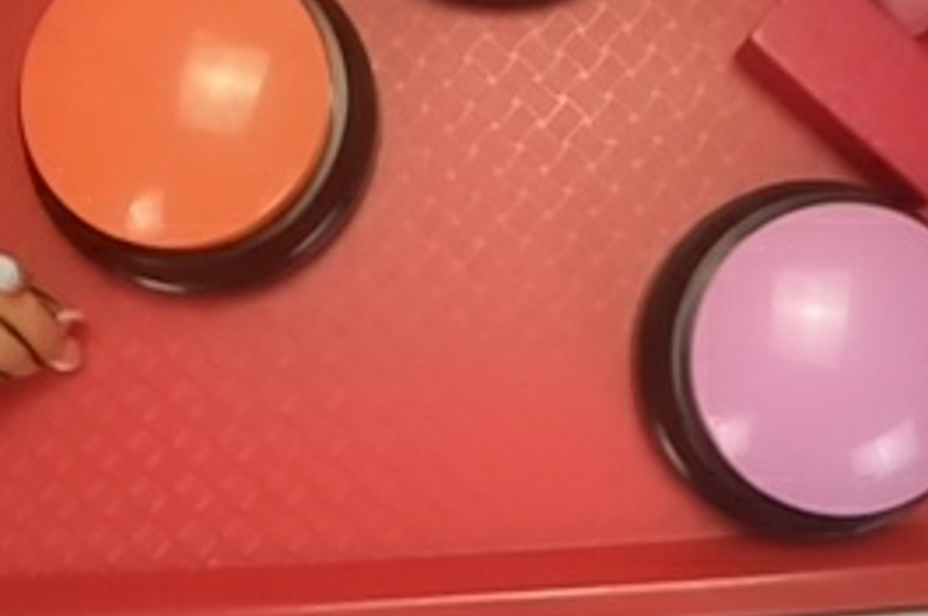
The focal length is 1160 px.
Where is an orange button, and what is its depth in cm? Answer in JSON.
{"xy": [183, 92], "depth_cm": 25.1}
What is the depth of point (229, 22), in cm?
25.1
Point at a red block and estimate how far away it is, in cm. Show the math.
Location: (866, 85)
Edge pixels: (824, 133), (915, 41)
Size in the image = sqrt((915 - 824)^2 + (133 - 41)^2) = 129 px
Actual size ≈ 3.1 cm
Distance = focal length * actual size / size in the image = 1160 * 3.1 / 129 = 27.9 cm
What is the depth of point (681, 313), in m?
0.261
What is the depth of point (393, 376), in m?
0.281
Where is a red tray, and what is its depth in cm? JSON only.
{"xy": [499, 488], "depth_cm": 28.1}
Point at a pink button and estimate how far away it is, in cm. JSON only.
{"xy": [838, 355], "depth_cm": 25.3}
